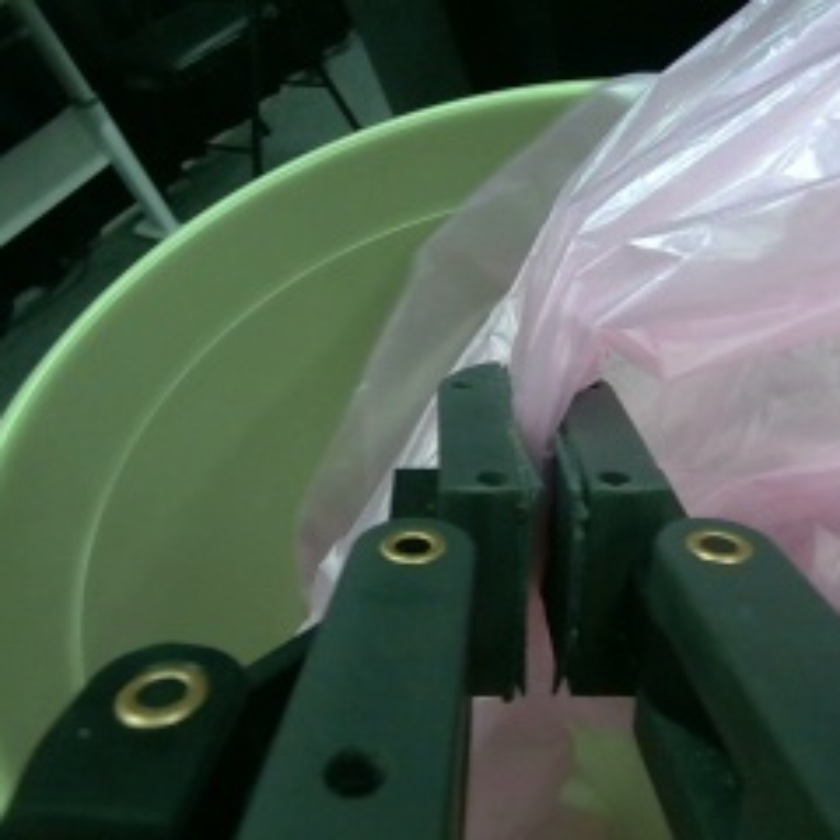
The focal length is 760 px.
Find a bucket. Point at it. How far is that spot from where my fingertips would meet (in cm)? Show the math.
Where the fingertips would meet: at (523, 470), depth ≈ 11.4 cm
Bucket: at (120, 547), depth ≈ 19.5 cm
Forward = object depth − fingertip depth = 19.5 − 11.4 = 8.1 cm
Right of the fingertips ≈ -9.7 cm
Down from the fingertips ≈ 2.5 cm
Total distance = √(forward² + right² + down²) = √(8.1² + (-9.7)² + 2.5²) = 12.9 cm
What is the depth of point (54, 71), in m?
1.68
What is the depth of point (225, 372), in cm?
23.4
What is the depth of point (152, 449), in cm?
21.4
